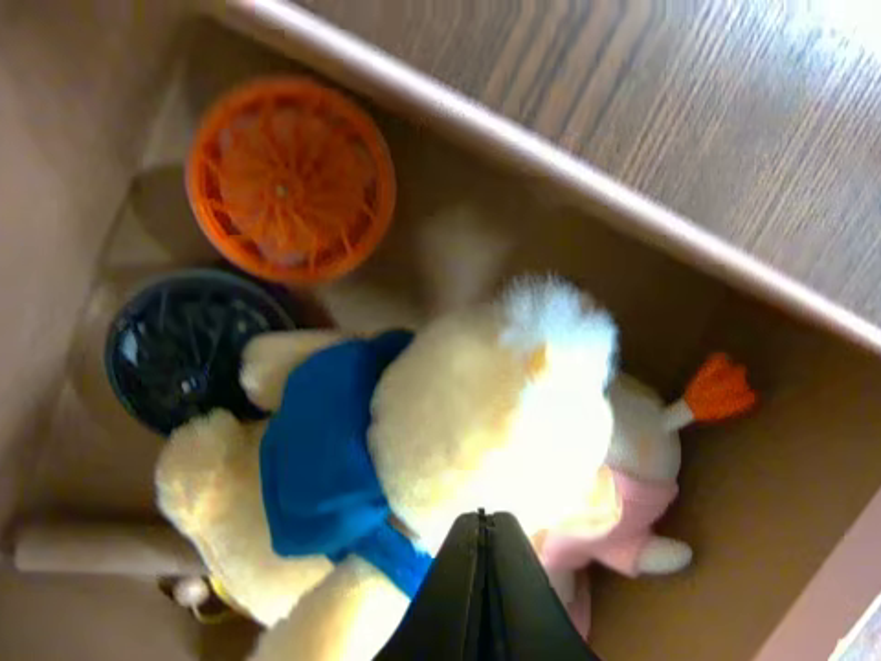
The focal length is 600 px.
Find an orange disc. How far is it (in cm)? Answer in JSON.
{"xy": [294, 179], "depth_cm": 15.4}
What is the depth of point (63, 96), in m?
0.117
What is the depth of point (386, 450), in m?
0.120
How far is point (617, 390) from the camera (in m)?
0.172
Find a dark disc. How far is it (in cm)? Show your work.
Position in the image: (178, 349)
Endpoints: (161, 433), (223, 270)
Size in the image = √((223 - 161)² + (433 - 270)²) = 174 px
Actual size ≈ 4.8 cm
Distance from the camera = focal length × actual size / size in the image = 600 × 4.8 / 174 = 16.6 cm
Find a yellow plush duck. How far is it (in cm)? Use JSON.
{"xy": [490, 414], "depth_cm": 10.9}
